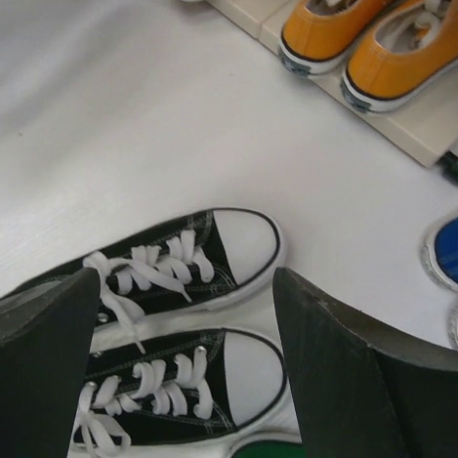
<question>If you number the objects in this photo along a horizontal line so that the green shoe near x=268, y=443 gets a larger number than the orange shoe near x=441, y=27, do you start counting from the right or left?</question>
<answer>right</answer>
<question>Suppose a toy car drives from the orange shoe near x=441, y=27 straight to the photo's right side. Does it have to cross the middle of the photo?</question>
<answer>no</answer>
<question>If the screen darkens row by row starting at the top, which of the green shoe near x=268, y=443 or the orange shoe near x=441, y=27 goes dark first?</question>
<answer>the orange shoe</answer>
